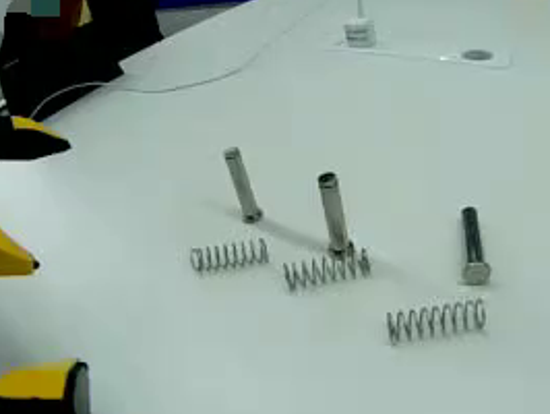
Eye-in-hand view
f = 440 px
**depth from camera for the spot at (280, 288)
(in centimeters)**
About 26.7 centimeters

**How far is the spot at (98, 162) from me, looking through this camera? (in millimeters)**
About 474 millimeters

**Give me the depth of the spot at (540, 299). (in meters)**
About 0.206 meters

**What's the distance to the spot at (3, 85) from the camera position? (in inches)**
About 23.2 inches

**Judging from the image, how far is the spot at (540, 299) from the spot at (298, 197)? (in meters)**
About 0.192 meters

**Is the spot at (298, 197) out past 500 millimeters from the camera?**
No

